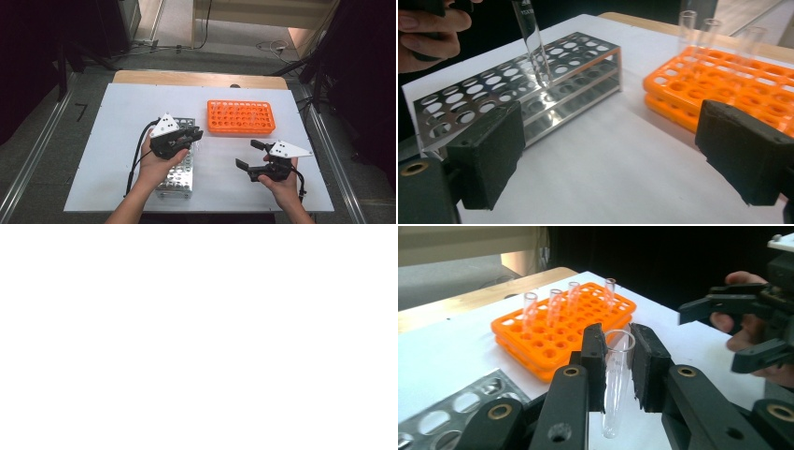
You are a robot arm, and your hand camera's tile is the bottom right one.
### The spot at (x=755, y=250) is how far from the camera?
0.81 metres.

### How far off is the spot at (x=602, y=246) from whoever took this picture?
1.28 metres.

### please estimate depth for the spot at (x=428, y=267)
1.87 metres.

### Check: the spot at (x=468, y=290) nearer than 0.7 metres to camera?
No.

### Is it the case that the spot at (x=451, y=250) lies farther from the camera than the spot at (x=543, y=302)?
Yes.

